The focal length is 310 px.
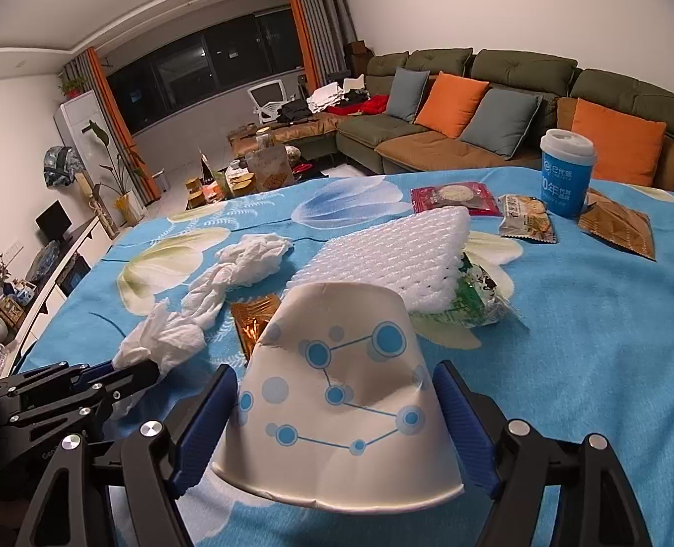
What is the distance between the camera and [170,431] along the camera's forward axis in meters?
0.07

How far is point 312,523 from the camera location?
0.340 ft

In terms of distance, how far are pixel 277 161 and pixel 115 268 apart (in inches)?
34.22

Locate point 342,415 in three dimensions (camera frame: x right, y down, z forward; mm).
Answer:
(2, 47, 93)

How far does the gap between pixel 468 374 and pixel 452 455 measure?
0.07 m

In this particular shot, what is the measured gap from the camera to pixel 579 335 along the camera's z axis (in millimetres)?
142

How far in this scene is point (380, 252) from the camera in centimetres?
17.6

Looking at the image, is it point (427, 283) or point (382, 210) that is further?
point (382, 210)

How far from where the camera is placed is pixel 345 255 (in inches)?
7.91

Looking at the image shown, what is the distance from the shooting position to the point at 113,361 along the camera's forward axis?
160 millimetres

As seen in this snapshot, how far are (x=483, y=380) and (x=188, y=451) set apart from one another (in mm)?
142

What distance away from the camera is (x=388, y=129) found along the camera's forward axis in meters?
1.75

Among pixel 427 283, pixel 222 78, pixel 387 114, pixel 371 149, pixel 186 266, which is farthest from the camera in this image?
pixel 222 78

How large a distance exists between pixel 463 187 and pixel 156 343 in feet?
1.02

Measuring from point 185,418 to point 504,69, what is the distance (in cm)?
191.2

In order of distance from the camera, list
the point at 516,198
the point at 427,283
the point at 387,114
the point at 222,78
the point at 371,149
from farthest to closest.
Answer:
the point at 222,78, the point at 387,114, the point at 371,149, the point at 516,198, the point at 427,283

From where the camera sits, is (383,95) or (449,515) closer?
(449,515)

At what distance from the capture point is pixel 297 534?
99 millimetres

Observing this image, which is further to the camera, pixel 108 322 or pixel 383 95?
pixel 383 95

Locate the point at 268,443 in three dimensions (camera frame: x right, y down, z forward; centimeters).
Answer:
(-2.3, 5.7, 9.0)

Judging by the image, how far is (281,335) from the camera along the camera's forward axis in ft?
0.35

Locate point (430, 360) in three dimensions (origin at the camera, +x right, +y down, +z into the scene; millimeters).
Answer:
(53, 49, 162)

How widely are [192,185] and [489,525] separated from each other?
155.8cm
